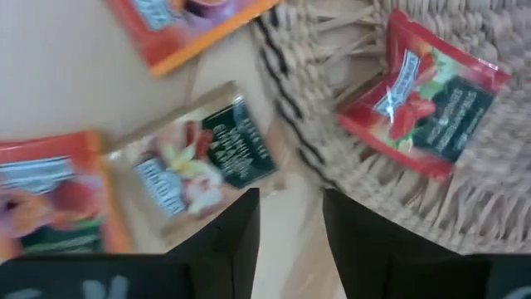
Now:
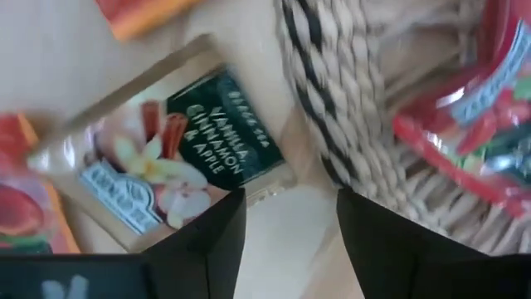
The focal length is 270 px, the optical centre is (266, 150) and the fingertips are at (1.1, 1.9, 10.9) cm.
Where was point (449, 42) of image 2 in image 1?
[373, 65]
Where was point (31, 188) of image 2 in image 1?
[93, 182]
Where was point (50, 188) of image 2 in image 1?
[106, 181]
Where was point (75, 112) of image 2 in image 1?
[133, 127]
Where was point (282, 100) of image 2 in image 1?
[266, 112]
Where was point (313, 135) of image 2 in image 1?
[289, 133]
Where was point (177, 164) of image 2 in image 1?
[203, 164]
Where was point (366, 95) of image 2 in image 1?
[321, 103]
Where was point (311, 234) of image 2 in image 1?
[296, 213]
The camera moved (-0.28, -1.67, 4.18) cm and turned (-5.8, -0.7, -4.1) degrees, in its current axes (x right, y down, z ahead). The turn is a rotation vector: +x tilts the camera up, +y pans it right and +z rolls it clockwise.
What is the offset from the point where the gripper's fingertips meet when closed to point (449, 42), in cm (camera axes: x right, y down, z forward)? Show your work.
In image 1: (373, 65)
Lens distortion: small
Without the rotation = (373, 65) rotated by (5.8, 0.7, 4.1) degrees = (388, 42)
Parallax in x = 388 - 449 = -61 px
Pixels from centre = 388 - 266 = 122 px
Depth = (focal length × move right - pixels from centre × move ahead) / parallax = (270 × (-0.28) - 122 × 4.18) / (-61) = (-75.6 - 509.96) / (-61) = -585.56 / (-61) = 9.6 cm
Right of the camera = (x - centre x) × depth / focal length = (449 - 266) × 9.6 / 270 = 6.5 cm
Down from the camera = (y - centre y) × depth / focal length = (42 - 150) × 9.6 / 270 = -3.8 cm
From the fingertips = (right, down, depth) - fingertips = (6.5, -3.8, 9.6) - (1.1, 1.9, 10.9) = (5.4, -5.7, -1.3) cm
Between the fingers? no
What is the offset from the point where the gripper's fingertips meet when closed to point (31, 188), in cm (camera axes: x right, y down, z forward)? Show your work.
In image 1: (93, 182)
Lens distortion: small
Without the rotation = (93, 182) rotated by (5.8, 0.7, 4.1) degrees = (98, 142)
Parallax in x = 98 - 31 = 67 px
Pixels from centre = 98 - 266 = -168 px
Depth = (focal length × move right - pixels from centre × move ahead) / parallax = (270 × (-0.28) - (-168) × 4.18) / 67 = (-75.6 - (-702.24)) / 67 = 626.64 / 67 = 9.4 cm
Right of the camera ≈ -8.4 cm
Down from the camera ≈ 1.3 cm
From the fingertips = (right, down, depth) - fingertips = (-8.4, 1.3, 9.4) - (1.1, 1.9, 10.9) = (-9.5, -0.6, -1.5) cm
Between the fingers? no
